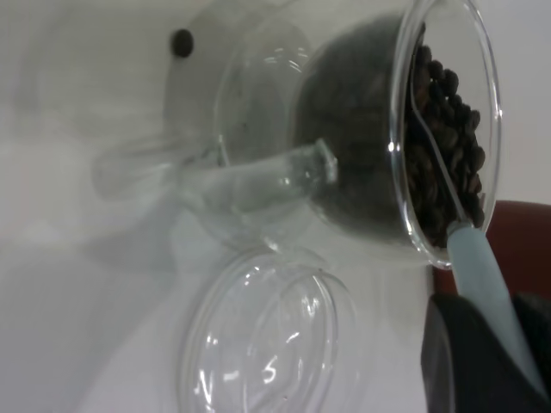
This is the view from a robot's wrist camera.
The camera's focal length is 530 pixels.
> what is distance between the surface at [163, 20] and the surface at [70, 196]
6.9 centimetres
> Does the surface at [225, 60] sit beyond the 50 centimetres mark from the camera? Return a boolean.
False
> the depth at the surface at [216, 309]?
20.0 centimetres
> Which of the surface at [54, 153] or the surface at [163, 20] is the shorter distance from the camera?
The surface at [54, 153]
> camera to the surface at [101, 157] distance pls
16.1 centimetres
